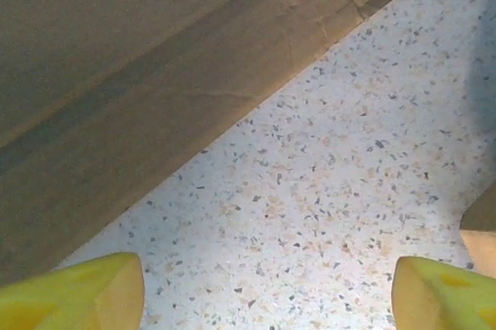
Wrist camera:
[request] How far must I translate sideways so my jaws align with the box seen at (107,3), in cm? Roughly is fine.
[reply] left: 7 centimeters
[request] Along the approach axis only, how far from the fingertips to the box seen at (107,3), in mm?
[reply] 116 millimeters
